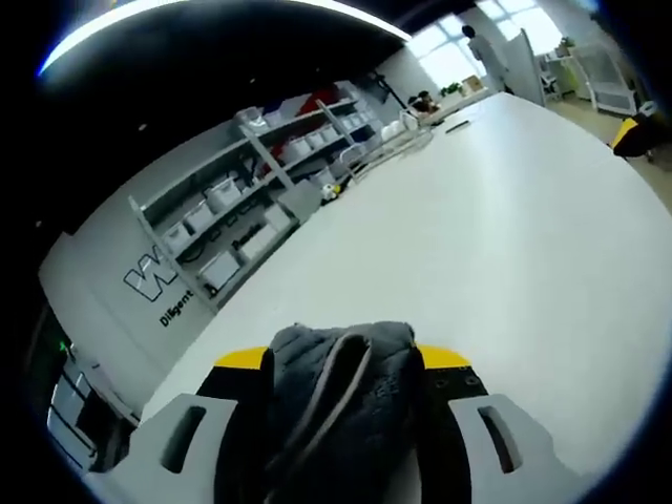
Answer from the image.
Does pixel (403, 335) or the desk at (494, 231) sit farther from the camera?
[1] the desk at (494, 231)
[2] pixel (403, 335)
1
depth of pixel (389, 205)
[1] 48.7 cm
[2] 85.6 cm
1
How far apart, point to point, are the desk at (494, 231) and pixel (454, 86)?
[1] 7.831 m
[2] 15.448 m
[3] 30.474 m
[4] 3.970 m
4
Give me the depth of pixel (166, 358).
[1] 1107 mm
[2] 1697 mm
2
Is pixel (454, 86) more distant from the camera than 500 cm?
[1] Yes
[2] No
2
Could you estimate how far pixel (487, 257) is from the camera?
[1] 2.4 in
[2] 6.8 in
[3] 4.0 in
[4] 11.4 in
2
